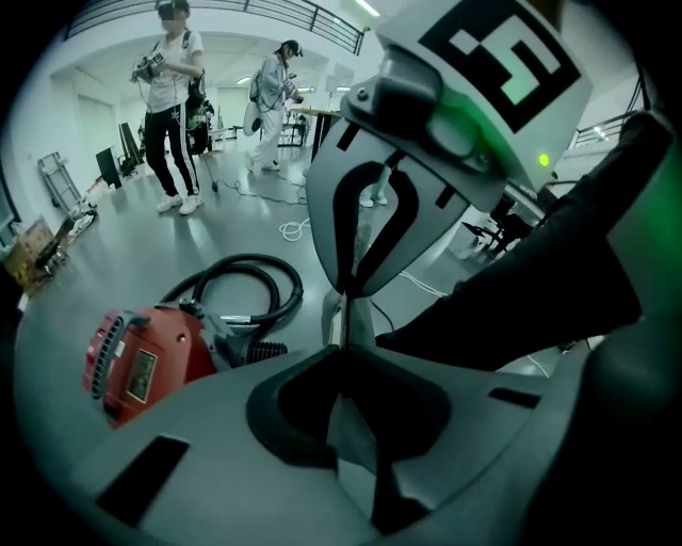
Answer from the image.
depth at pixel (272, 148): 169.1 centimeters
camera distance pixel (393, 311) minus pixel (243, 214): -29.6 centimeters
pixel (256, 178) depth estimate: 160.1 centimeters
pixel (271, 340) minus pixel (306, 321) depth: -9.7 centimeters
